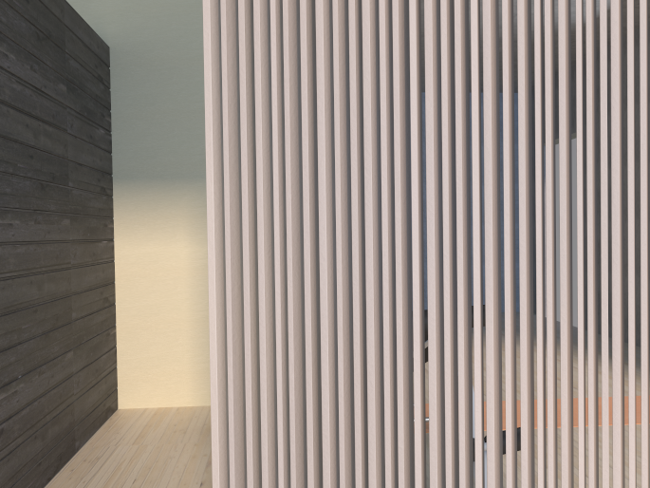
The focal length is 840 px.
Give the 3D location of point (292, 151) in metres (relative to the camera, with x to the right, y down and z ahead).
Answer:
(-0.06, -0.18, 1.61)

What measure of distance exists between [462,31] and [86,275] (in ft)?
10.4

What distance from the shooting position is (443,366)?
165cm

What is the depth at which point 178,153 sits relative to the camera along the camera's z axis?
509 cm

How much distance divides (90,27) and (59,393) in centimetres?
197

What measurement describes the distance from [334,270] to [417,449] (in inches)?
15.1

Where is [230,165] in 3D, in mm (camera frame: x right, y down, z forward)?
(-177, -146, 1596)

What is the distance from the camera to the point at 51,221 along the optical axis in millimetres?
3731

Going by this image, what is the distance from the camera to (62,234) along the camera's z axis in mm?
3901

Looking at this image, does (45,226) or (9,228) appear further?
(45,226)

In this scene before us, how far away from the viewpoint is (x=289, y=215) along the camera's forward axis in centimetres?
160

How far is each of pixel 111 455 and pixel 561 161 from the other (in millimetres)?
3036

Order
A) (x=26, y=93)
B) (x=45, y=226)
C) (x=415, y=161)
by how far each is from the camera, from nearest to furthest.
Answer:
1. (x=415, y=161)
2. (x=26, y=93)
3. (x=45, y=226)

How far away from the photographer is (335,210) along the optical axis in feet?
5.37

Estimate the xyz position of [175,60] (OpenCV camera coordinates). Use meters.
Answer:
(-0.89, -1.09, 5.09)

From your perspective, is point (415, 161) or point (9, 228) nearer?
point (415, 161)

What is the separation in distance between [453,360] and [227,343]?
0.44 m

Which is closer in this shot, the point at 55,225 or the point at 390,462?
the point at 390,462

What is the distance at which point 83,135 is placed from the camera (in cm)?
435

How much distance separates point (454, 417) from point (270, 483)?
377mm

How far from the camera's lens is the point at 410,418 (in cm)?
165

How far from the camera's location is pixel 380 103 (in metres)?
1.61

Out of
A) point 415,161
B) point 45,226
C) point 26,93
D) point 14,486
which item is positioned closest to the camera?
point 415,161
